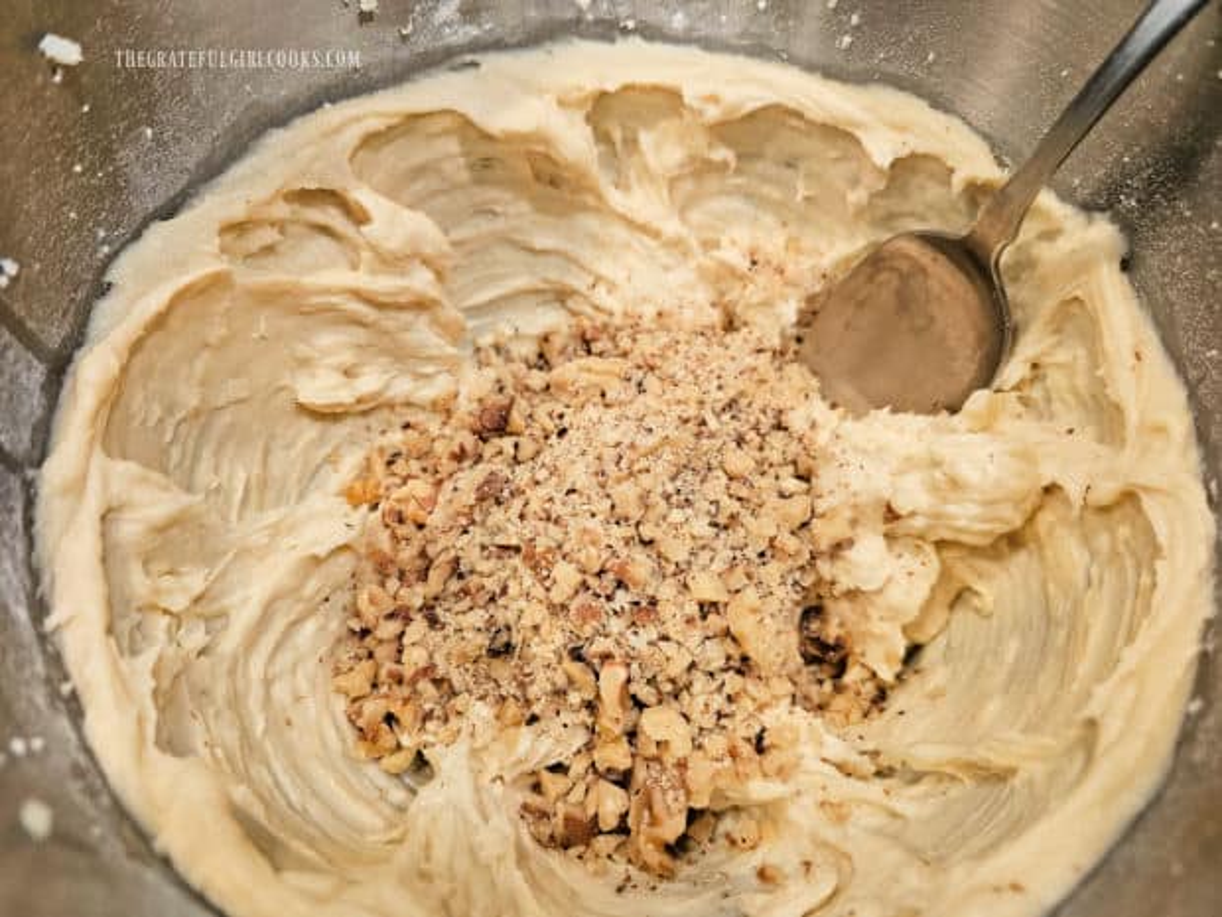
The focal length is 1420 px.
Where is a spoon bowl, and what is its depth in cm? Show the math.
Location: (909, 326)
Endpoints: (811, 367), (1004, 288)
Size in pixels = sqrt((1004 - 811)**2 + (367 - 288)**2) = 209 px
Actual size ~ 4.3 cm
Distance = focal length * actual size / size in pixels = 1420 * 4.3 / 209 = 29.2 cm
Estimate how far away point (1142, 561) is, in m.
0.262
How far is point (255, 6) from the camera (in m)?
0.291
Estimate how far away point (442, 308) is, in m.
0.303
